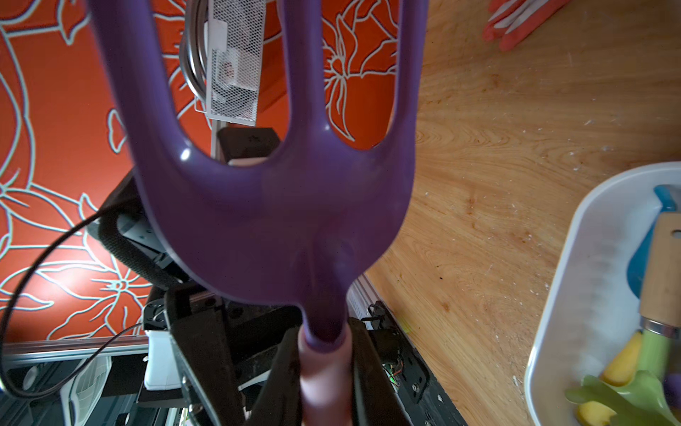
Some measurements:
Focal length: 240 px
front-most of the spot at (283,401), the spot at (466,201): The spot at (283,401).
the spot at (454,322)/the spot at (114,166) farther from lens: The spot at (114,166).
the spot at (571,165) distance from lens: 27.1cm.
